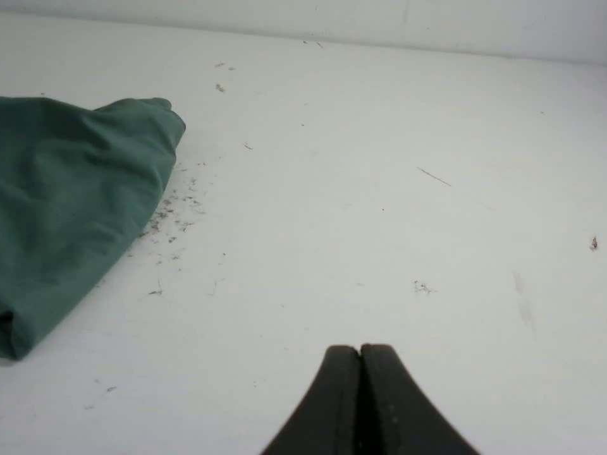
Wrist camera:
Question: Depth to the table at (171, 222), please.
a: 0.77 m b: 0.40 m
Answer: b

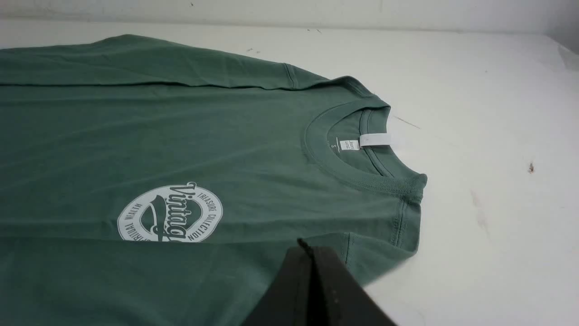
Question: Depth to the round white logo at (169, 213), please.
a: 0.12 m b: 0.33 m c: 0.20 m d: 0.07 m
Answer: b

